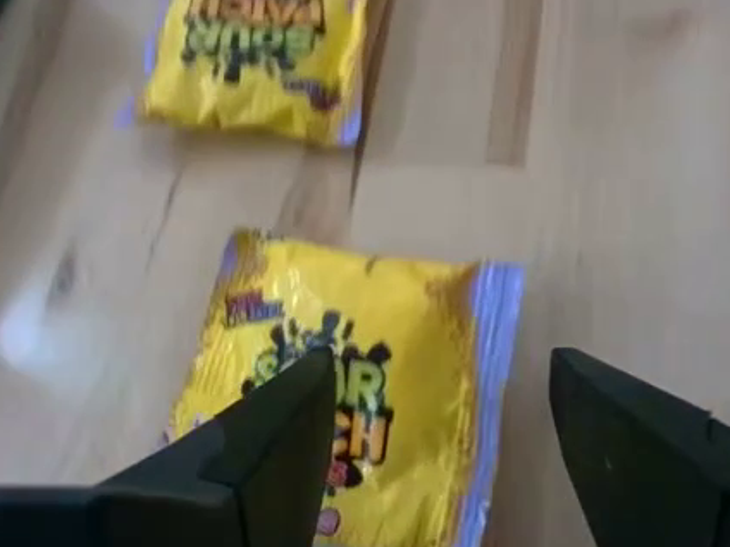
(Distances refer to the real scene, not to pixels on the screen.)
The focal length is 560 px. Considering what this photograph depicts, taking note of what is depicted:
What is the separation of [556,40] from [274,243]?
3.68 inches

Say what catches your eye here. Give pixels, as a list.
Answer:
- yellow candy packet [345, 389]

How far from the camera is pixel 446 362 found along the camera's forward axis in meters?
0.118

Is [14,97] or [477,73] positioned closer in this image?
[477,73]

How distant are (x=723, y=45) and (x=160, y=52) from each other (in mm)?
151

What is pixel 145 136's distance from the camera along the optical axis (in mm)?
175

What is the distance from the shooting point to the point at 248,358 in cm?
13.3

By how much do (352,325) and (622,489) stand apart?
0.062 metres

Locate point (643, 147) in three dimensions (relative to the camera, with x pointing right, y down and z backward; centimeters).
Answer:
(6.8, -3.1, -13.3)

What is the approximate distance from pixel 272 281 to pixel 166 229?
0.045 meters

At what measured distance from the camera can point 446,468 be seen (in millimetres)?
115

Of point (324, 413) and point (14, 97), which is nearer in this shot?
point (324, 413)

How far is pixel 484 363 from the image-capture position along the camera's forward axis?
11.7 cm

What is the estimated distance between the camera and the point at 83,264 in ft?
0.545

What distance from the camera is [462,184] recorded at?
142mm

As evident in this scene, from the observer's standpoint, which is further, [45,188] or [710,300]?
[45,188]

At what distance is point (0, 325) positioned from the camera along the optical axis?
167mm

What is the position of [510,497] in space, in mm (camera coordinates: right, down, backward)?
(31, 48, -117)
